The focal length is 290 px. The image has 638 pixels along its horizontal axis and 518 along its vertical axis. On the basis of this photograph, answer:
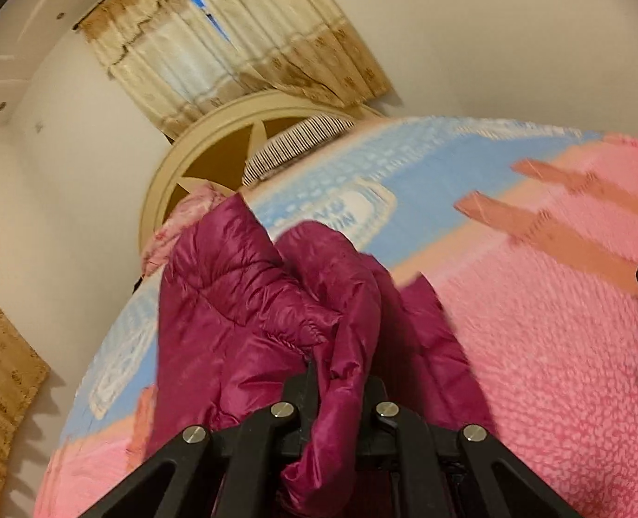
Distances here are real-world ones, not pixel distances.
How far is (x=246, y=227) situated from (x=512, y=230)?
25.2cm

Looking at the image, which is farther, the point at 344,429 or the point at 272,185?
the point at 272,185

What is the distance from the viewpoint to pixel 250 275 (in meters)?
0.16

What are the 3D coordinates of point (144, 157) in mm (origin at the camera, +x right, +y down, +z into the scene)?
(-1187, -706, 1588)

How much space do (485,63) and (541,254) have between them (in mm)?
1594

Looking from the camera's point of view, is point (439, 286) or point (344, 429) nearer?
point (344, 429)

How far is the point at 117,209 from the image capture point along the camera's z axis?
1673 millimetres

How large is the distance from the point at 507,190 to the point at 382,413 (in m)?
0.35

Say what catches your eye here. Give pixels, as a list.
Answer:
- magenta puffer jacket (252, 325)

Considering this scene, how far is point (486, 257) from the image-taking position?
0.24 m

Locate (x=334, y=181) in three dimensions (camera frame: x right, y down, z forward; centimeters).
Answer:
(3.8, -20.3, 72.9)

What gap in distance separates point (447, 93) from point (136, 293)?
229.7 cm

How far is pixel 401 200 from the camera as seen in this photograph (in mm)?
437

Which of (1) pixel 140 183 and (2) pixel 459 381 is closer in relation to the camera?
(2) pixel 459 381

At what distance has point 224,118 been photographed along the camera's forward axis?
61.05 inches

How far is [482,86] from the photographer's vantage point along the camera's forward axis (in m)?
1.27

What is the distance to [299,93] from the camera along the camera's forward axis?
5.055 feet

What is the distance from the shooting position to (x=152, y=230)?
5.761 feet
